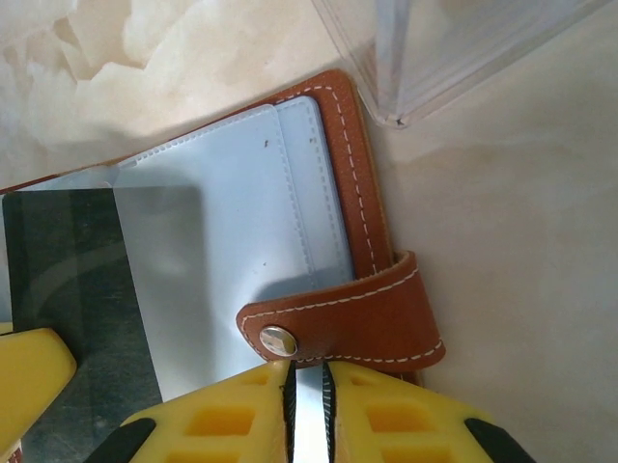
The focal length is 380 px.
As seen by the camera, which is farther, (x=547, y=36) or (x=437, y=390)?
(x=437, y=390)

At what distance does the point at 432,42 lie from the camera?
7.2 centimetres

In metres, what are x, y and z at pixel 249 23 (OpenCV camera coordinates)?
(-0.014, -0.051, 0.091)

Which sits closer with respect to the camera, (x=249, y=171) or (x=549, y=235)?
(x=549, y=235)

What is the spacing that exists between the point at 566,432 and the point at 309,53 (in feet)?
0.32

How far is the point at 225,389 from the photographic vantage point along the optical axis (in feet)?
0.24

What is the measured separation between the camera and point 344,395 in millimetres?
72

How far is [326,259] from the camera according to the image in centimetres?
8.6

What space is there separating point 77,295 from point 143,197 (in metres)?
0.04

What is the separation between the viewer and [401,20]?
74 mm

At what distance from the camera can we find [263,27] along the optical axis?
0.293 feet

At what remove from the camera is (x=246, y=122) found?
0.09 m

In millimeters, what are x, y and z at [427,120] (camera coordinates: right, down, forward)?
(24, -23, 76)

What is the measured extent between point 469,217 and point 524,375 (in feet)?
0.11

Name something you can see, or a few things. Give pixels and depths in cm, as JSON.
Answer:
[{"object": "snap strap", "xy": [338, 328], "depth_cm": 8.2}, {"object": "dark card", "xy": [77, 290], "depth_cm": 12.2}, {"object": "thin pale sheet", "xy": [304, 424], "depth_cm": 9.8}]

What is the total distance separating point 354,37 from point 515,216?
4.9 centimetres

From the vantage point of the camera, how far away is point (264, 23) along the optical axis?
0.09 meters
